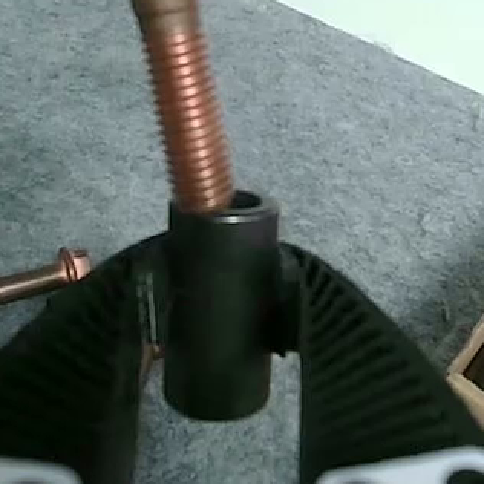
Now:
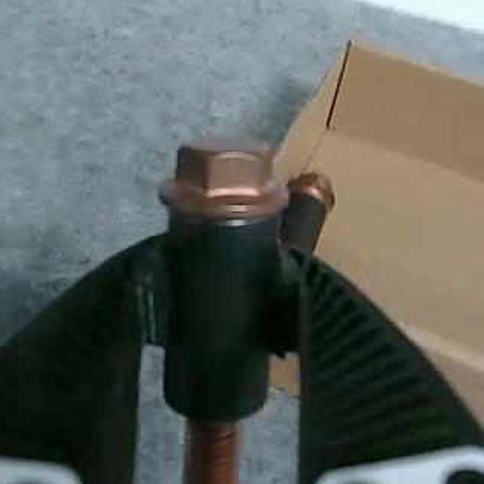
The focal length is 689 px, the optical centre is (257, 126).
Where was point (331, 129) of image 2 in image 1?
out of view
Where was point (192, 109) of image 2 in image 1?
[403, 216]
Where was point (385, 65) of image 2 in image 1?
out of view
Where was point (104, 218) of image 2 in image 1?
hidden
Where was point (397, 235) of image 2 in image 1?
out of view
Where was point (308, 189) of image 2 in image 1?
out of view
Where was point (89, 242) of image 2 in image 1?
hidden
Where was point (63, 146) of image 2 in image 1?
[281, 226]
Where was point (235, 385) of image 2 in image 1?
on the gripper
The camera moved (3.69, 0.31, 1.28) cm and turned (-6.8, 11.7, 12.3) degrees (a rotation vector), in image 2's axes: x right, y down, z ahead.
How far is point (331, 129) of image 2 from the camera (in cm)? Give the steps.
Same point in image 1: out of view, so can't triangulate
Depth ≈ 33.9 cm
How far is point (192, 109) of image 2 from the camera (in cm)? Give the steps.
Same point in image 1: (403, 216)
Lens distortion: small
With the camera's turn undone = (403, 216) rotated by (6.8, -11.7, -12.3) degrees = (267, 116)
Parallax in x = 267 - 192 = 75 px
Pixels from centre = 267 - 257 = 10 px
Depth = (focal length · move right - pixels from centre · move ahead) / parallax = (689 · 3.69 - 10 · 1.28) / 75 = (2542.41 - 12.8) / 75 = 2529.61 / 75 = 33.7 cm
